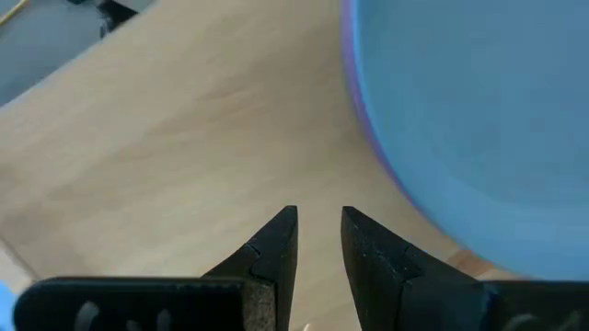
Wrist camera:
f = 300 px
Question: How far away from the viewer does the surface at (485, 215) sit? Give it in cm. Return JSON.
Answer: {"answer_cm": 14.6}

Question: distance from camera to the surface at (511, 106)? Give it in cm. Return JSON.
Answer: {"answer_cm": 14.5}

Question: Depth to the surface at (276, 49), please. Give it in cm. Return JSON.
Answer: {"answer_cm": 14.6}

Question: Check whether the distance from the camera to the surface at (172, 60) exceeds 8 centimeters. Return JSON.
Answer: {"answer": true}

